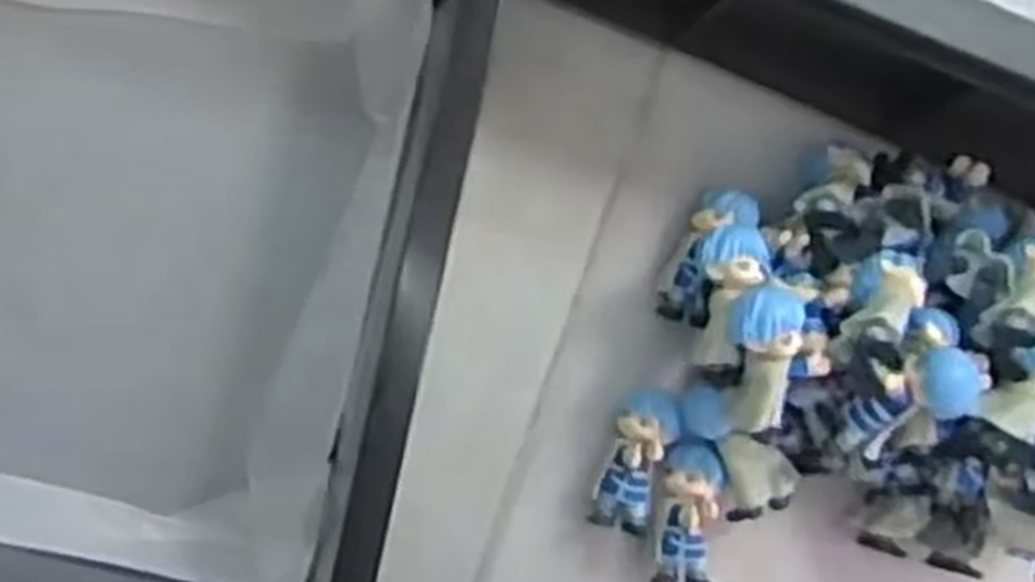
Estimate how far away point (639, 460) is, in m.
0.489
